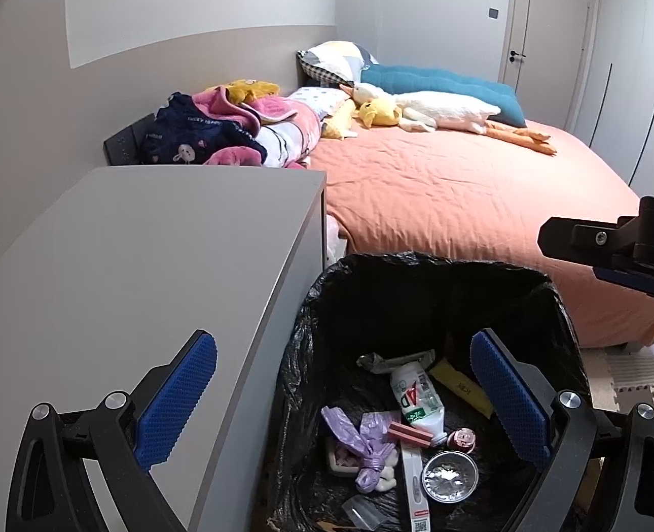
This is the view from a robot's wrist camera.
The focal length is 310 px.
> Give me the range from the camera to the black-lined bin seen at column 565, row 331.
0.308 m
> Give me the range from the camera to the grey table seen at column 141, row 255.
0.300 m
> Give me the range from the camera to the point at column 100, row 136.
0.490 m
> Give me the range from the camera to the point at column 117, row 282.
0.270 m
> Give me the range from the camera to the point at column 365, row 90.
1.465 m
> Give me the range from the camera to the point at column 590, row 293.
0.762 m
